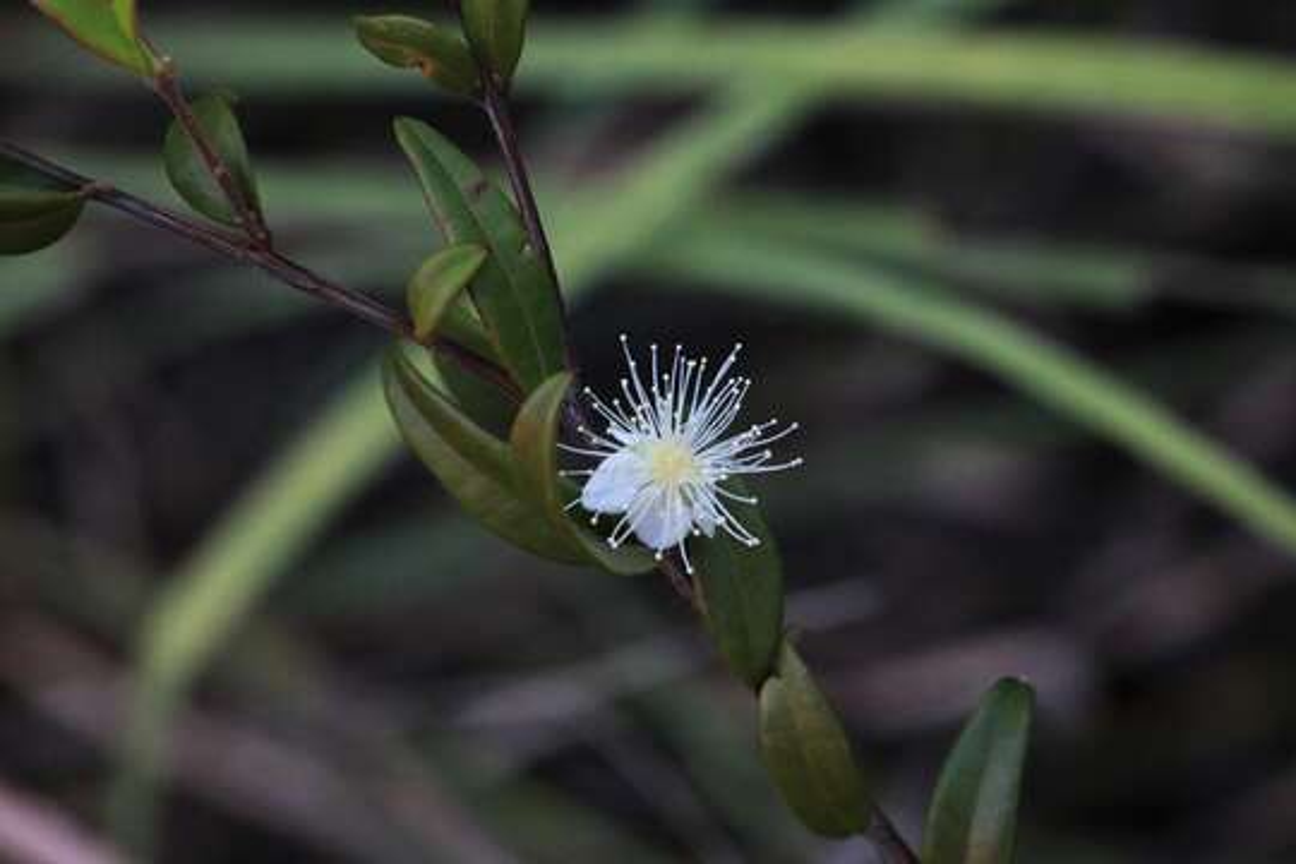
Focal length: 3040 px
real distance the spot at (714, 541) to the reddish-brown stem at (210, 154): 47mm
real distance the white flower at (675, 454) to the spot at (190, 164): 46mm
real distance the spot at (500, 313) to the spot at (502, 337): 2mm
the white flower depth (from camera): 240mm
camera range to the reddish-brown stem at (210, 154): 216mm
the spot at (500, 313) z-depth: 220mm
